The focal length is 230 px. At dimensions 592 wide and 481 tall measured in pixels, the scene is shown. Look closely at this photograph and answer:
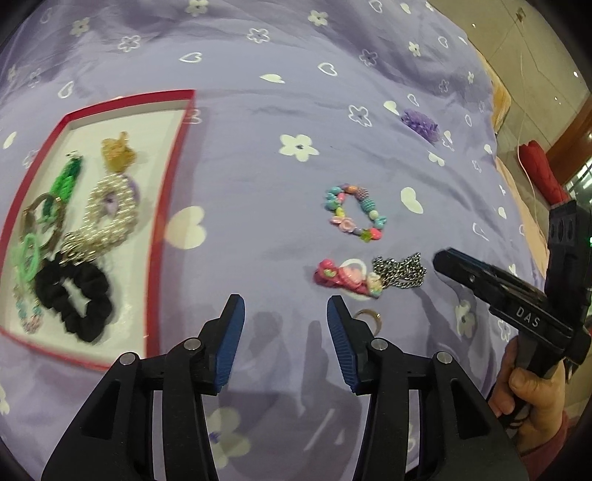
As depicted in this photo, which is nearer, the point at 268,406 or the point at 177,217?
the point at 268,406

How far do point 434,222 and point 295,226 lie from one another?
183 mm

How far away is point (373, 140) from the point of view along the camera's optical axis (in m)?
0.276

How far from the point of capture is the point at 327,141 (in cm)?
24.6

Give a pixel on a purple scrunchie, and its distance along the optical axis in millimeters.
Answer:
(422, 123), 313 millimeters

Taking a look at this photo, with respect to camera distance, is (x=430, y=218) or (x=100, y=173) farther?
(x=430, y=218)

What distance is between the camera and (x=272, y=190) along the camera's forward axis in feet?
0.654

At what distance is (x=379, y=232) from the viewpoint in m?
0.205

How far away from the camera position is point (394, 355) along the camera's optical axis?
69 millimetres

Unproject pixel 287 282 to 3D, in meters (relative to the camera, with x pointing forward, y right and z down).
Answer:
(0.163, 0.001, 0.028)

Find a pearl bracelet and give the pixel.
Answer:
(110, 211)

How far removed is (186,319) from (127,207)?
0.097 metres

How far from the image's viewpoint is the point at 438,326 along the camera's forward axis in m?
0.164

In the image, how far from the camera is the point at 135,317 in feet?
0.423

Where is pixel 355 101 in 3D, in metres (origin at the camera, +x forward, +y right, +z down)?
(0.310, 0.113, -0.232)

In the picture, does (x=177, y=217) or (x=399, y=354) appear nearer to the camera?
(x=399, y=354)

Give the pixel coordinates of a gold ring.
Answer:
[367,318]

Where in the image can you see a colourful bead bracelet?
(355, 212)

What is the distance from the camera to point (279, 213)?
190 millimetres

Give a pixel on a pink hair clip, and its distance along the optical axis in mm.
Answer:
(342, 278), 165 mm

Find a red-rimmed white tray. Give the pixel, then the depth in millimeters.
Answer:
(168, 184), 166 millimeters

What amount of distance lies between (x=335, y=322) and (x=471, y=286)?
12.2 centimetres

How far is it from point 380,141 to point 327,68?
20.2 cm
